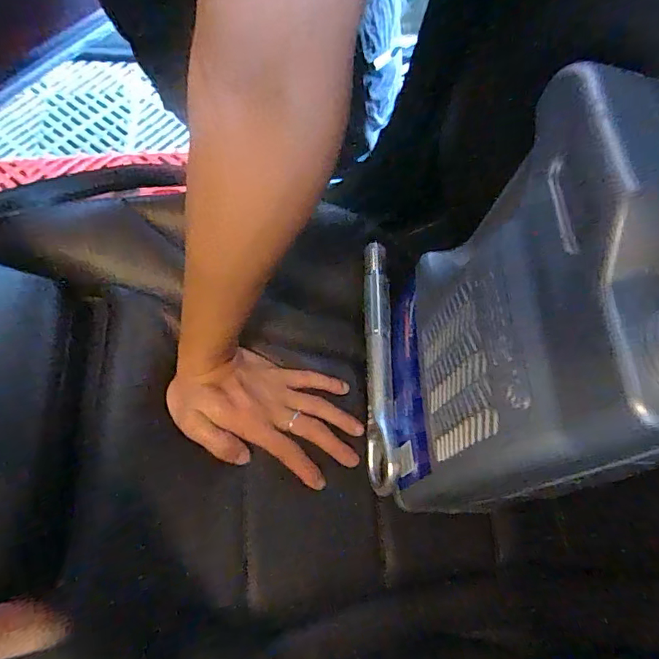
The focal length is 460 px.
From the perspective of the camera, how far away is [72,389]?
399 mm

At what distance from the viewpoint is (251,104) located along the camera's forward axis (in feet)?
0.71

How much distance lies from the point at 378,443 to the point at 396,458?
0.04 metres

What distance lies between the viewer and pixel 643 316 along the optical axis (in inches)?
7.03

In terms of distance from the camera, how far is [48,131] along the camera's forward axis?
4.546ft

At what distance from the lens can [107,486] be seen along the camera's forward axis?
1.206 feet

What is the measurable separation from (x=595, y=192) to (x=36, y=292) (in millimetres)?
433

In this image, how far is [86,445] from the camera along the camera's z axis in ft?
1.25

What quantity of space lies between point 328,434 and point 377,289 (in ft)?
0.46

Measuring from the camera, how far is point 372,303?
0.43 meters

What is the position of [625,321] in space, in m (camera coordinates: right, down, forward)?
(0.121, -0.003, 0.182)

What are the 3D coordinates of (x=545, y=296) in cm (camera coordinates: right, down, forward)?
(10.8, -1.6, 22.6)

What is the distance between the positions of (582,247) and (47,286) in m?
0.42

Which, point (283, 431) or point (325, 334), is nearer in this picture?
point (283, 431)

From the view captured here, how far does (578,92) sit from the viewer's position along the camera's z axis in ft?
0.75

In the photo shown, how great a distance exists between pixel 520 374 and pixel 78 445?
339mm

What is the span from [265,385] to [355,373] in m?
0.08

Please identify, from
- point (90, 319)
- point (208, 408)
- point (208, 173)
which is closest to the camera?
point (208, 173)

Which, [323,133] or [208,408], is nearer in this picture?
[323,133]

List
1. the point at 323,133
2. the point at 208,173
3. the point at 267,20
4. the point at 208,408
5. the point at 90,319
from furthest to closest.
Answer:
the point at 90,319 > the point at 208,408 > the point at 208,173 > the point at 323,133 > the point at 267,20

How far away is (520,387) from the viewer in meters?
0.23

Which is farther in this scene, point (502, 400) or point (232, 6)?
point (502, 400)

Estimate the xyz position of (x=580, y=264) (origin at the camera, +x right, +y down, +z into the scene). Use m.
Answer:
(0.117, -0.029, 0.209)
